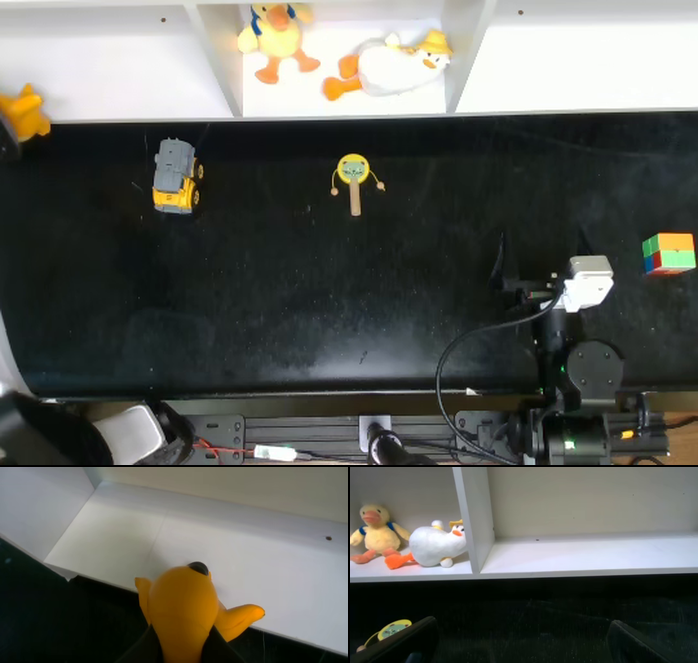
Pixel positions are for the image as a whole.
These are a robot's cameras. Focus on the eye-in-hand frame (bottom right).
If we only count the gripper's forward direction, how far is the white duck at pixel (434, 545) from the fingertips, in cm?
About 22.6 centimeters.

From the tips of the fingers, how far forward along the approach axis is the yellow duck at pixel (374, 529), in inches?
Still 11.6 inches.

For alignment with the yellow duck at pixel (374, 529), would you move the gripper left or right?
Left, that's it.

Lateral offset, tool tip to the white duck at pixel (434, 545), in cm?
That's 16.6 centimeters left.

